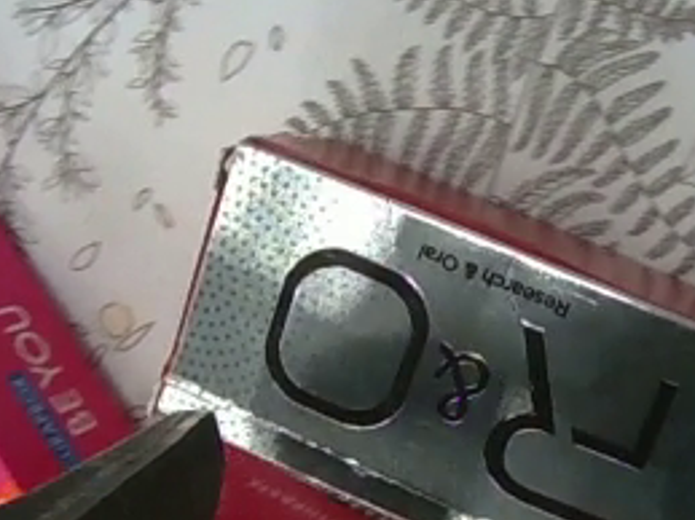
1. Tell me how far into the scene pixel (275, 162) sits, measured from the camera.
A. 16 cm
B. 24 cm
A
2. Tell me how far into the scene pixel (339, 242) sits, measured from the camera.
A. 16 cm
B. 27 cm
A
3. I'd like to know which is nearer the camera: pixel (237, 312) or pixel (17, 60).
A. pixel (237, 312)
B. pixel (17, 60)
A
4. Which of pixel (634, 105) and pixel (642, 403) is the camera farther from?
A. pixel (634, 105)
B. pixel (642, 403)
A
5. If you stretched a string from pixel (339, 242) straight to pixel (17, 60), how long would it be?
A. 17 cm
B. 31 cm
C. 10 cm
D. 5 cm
C
